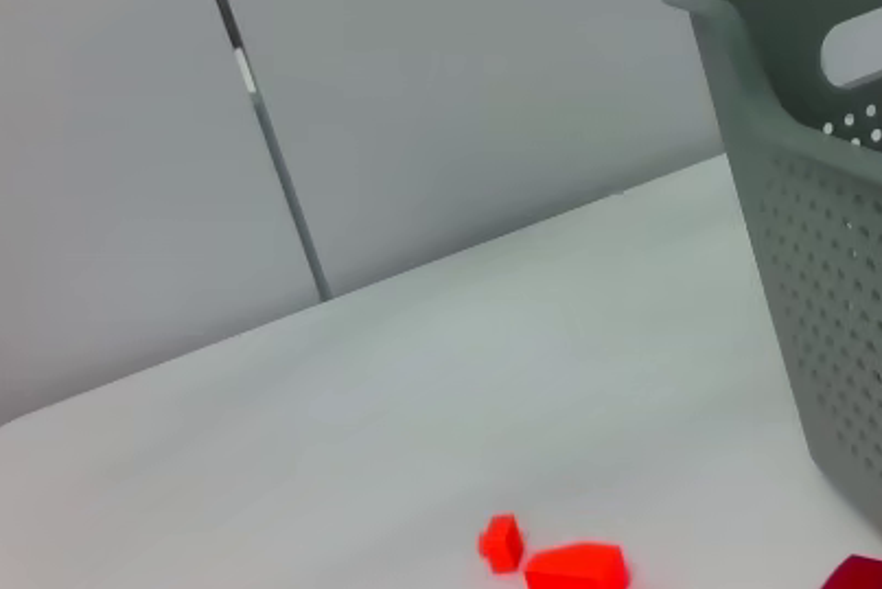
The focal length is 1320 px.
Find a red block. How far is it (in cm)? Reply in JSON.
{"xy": [583, 576], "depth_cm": 48.0}
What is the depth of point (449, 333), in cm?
74.8
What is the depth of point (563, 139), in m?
0.905
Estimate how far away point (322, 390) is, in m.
0.727
